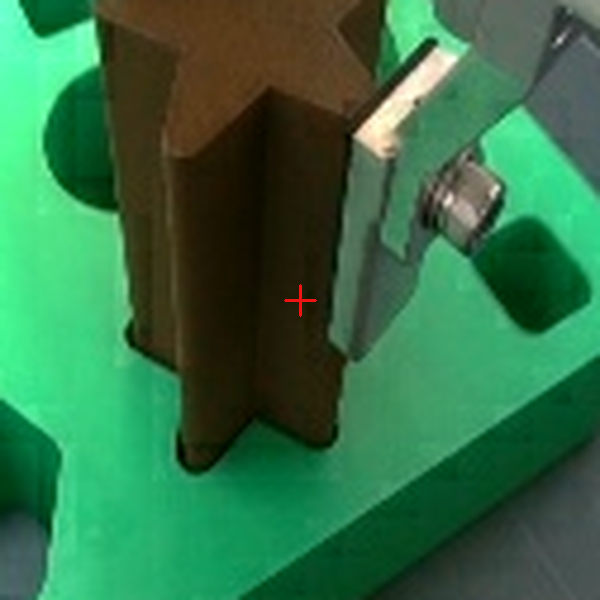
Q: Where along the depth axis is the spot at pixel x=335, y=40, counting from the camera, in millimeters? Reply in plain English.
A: The image puts the spot at pixel x=335, y=40 at a depth of 134 mm.
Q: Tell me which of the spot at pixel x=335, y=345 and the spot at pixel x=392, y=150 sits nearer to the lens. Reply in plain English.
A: Measured from the camera, the closer of the spot at pixel x=335, y=345 and the spot at pixel x=392, y=150 is the spot at pixel x=392, y=150.
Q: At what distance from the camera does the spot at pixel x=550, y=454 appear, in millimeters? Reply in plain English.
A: Seen from the camera, the spot at pixel x=550, y=454 lies at a depth of 224 mm.
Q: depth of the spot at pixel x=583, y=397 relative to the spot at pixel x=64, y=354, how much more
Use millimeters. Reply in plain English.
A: With the spot at pixel x=64, y=354 set to zero depth, the spot at pixel x=583, y=397 sits at 32 mm.
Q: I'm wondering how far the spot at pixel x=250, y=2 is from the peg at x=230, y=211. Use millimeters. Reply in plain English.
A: Straight-line distance, the peg at x=230, y=211 to the spot at pixel x=250, y=2: 32 mm.
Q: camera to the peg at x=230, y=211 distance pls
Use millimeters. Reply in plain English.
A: From the look of it, the peg at x=230, y=211 is 130 mm from the camera.
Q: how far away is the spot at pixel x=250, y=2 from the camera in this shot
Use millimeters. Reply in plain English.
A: The camera is separated from the spot at pixel x=250, y=2 by 140 mm.
